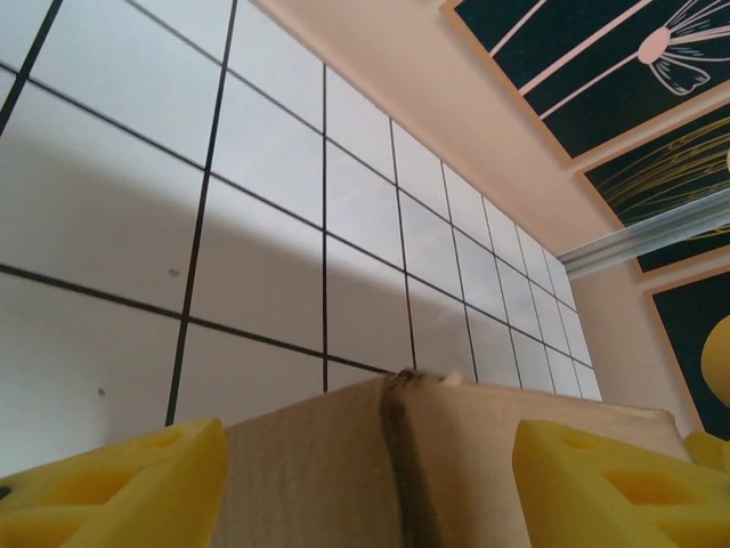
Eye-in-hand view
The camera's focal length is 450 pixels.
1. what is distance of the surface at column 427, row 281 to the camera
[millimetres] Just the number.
438
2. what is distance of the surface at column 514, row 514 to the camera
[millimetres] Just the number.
126
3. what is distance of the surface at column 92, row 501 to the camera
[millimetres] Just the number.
70
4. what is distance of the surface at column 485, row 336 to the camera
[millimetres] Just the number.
487
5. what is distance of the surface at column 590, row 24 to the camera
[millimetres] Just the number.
464
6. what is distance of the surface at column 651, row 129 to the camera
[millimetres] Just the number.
598
